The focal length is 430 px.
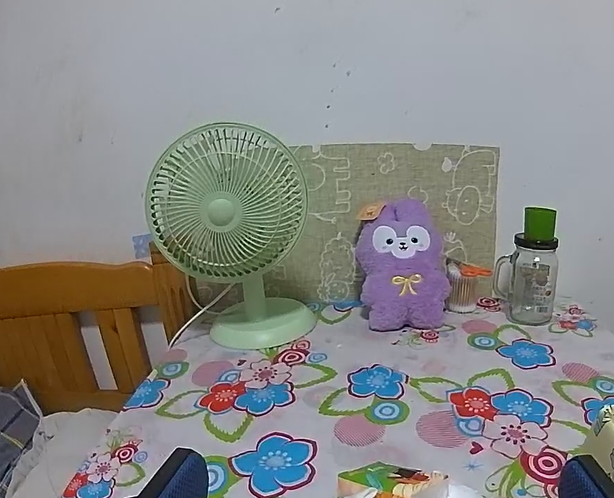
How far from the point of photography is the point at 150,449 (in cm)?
40.1

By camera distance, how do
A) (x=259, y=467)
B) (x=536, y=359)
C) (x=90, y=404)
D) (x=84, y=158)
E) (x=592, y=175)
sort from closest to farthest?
(x=259, y=467)
(x=536, y=359)
(x=592, y=175)
(x=84, y=158)
(x=90, y=404)

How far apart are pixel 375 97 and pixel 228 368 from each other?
49.9cm

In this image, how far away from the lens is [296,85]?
0.72 meters

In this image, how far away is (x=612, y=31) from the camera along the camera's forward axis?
0.61m

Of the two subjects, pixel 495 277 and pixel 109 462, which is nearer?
pixel 109 462

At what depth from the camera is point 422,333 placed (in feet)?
2.03

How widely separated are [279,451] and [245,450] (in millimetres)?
36

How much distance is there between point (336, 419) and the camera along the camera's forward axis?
17.06 inches

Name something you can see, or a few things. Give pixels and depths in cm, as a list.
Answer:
- green lid [541,224]: 59.0 cm
- purple plush toy [402,276]: 64.0 cm
- green desk fan [231,232]: 54.5 cm
- flowered tablecloth [377,379]: 50.4 cm
- wooden headboard [42,331]: 83.5 cm
- cotton-swab cup [462,289]: 68.0 cm

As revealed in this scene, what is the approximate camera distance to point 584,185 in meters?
0.69

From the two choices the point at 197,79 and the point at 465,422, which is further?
the point at 197,79

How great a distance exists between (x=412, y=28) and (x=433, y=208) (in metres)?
0.33

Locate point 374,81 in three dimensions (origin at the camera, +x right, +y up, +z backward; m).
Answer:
(0.104, 0.294, -0.701)

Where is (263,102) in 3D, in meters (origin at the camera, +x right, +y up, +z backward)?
(-0.083, 0.259, -0.729)

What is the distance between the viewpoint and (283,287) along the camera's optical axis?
0.80 m

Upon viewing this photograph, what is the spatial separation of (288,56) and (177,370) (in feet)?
1.77

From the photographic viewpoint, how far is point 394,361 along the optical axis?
54.5 centimetres
